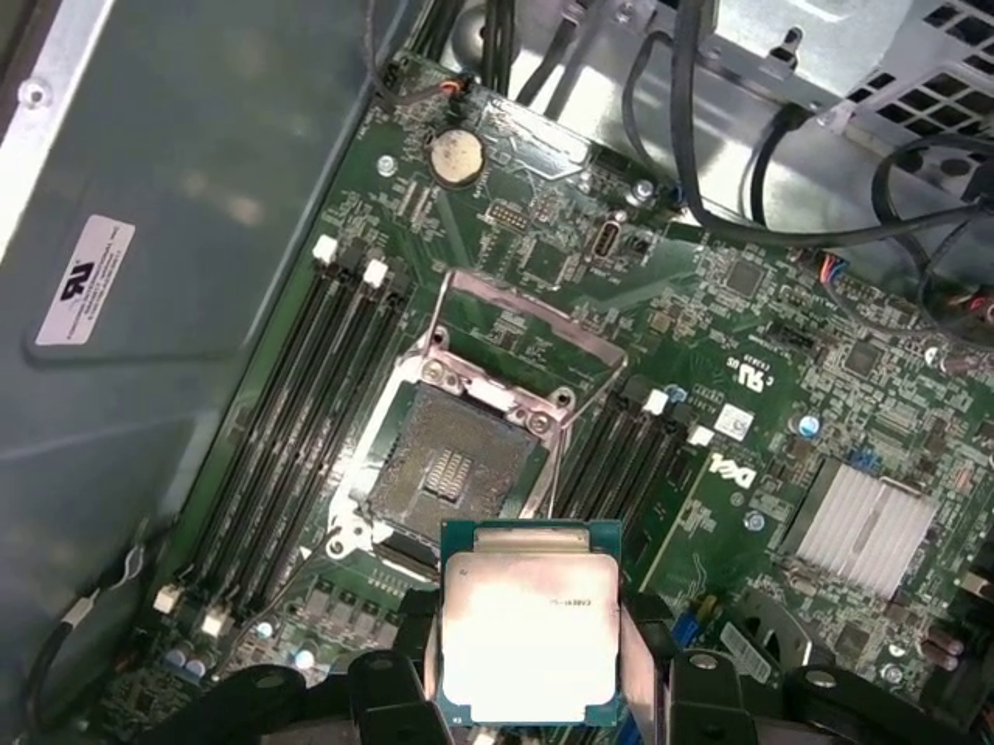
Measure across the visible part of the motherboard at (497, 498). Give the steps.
Physical span ≈ 31.3 cm
Edge pixels: (241, 385), (925, 688)
Apparent span = √((925 − 241)² + (688 − 385)²) = 748 px
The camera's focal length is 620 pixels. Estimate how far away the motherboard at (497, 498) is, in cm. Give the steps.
Depth = focal length × physical span / apparent span = 620 × 31.3 / 748 = 25.9 cm
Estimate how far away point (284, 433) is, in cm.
24.6
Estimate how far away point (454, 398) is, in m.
0.243
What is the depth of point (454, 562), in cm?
14.3
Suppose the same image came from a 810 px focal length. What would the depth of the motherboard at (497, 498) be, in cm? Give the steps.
Depth = focal length × physical span / apparent span = 810 × 31.3 / 748 = 33.9 cm
